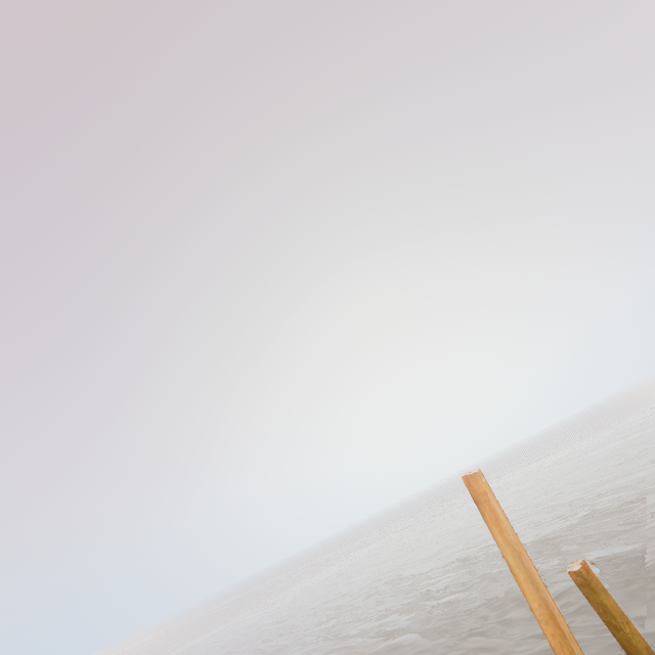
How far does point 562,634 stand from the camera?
488 cm

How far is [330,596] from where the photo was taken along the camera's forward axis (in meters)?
41.7

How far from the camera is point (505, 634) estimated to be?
13844 mm

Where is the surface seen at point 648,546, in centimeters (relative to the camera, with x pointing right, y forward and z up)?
(1487, 1518, -1013)

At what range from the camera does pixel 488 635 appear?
47.2 ft

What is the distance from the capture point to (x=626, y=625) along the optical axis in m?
7.29

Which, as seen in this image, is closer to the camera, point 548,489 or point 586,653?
point 586,653

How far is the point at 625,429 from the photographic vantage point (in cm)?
6003

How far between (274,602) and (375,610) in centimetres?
5028

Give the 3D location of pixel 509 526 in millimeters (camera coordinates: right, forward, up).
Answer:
(3144, 5668, -3445)

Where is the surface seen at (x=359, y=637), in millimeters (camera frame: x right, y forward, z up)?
(2166, 22000, -20797)

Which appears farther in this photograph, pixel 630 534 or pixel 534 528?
pixel 534 528

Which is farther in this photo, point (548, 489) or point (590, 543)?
point (548, 489)

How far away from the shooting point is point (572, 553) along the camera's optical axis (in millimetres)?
18484

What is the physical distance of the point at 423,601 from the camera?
74.8ft

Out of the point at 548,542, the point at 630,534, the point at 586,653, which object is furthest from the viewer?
the point at 548,542

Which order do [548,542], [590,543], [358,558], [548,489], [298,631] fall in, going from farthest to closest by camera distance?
[358,558], [548,489], [298,631], [548,542], [590,543]

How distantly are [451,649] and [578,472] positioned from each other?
1479 inches

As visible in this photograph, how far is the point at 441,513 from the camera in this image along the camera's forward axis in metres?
73.8

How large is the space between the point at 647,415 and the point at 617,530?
2641 inches

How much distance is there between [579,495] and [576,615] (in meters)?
22.3

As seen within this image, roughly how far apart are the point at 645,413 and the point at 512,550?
9126 cm

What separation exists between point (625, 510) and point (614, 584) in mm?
10489
